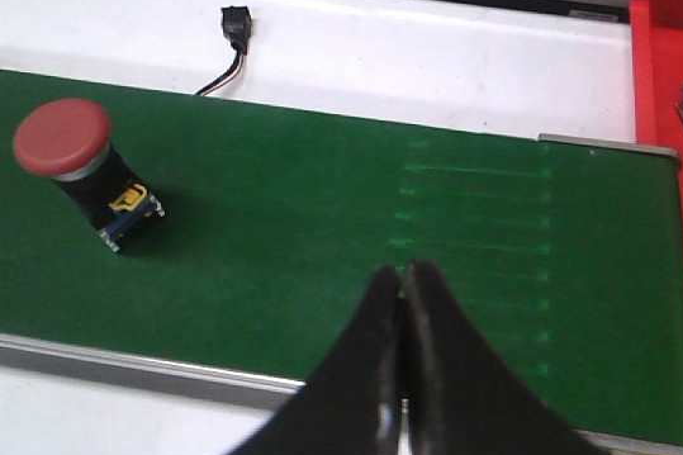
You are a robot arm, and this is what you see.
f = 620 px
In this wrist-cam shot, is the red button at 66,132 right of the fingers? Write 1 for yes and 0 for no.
0
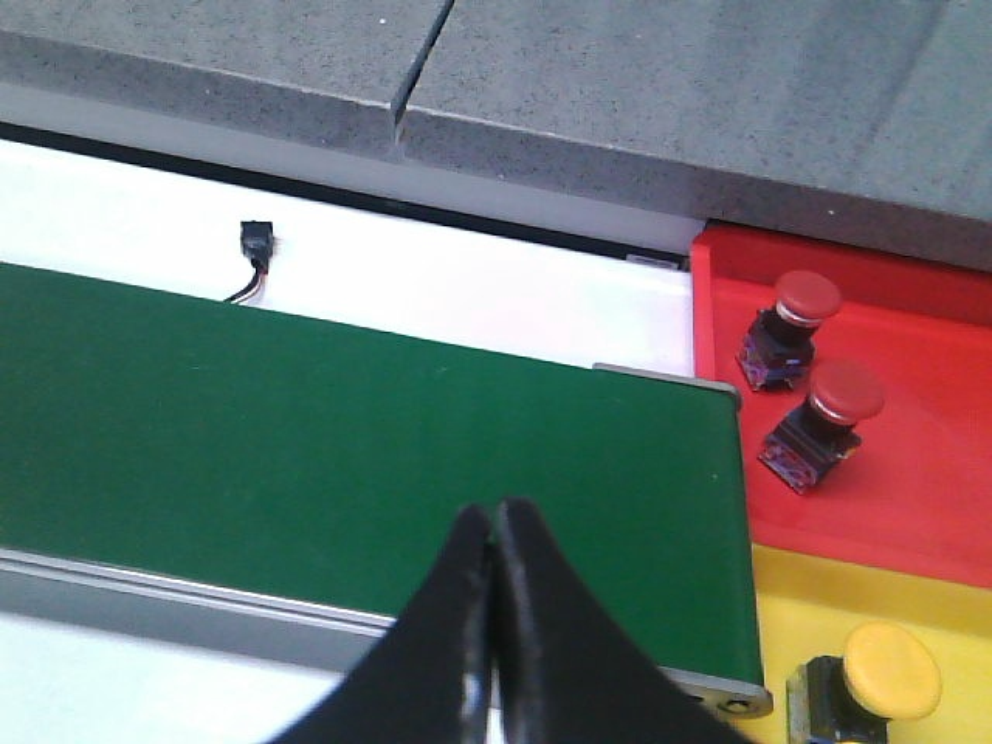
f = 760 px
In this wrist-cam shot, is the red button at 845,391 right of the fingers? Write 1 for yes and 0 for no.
1
